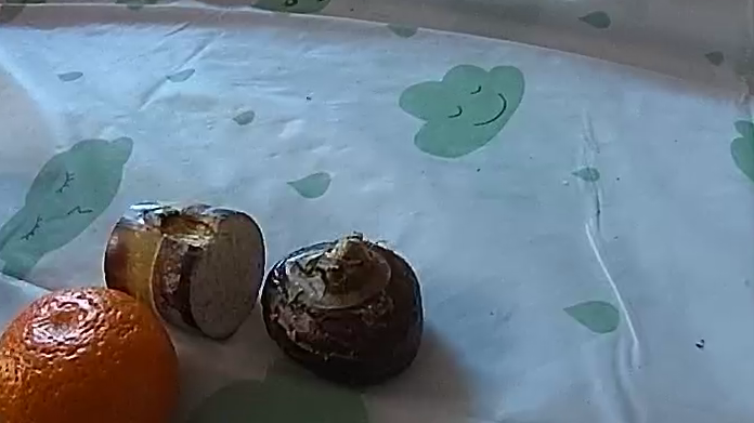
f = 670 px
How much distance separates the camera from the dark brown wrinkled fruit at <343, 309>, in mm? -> 149 mm.
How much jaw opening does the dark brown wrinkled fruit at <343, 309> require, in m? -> 0.037 m.
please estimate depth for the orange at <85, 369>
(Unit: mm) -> 124 mm.
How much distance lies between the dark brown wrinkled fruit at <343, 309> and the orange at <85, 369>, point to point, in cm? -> 5.9 cm.
